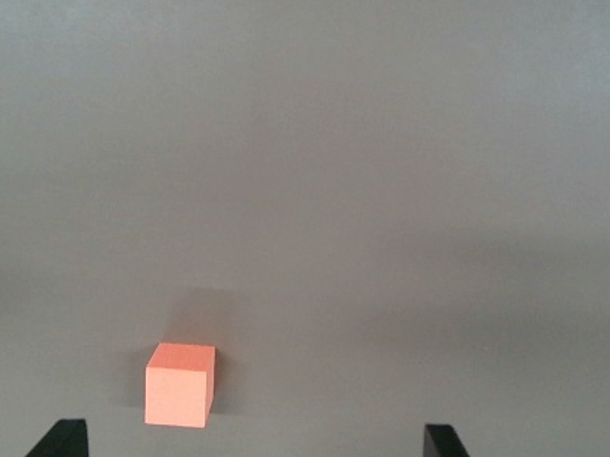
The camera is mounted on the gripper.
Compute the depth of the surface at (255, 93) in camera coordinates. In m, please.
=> About 0.553 meters.
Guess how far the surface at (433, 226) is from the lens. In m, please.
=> The surface at (433, 226) sits about 0.588 meters away.
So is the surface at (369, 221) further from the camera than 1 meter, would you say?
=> nope
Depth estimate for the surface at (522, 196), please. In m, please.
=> The depth is 0.583 meters.
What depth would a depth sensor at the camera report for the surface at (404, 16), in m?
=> The depth is 0.538 meters.
